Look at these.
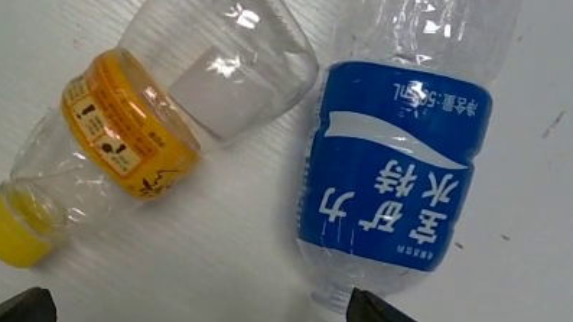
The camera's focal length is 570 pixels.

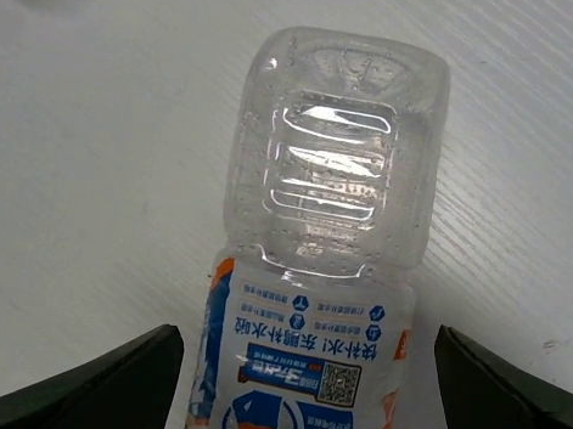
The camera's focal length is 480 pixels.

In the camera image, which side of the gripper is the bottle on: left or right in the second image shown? right
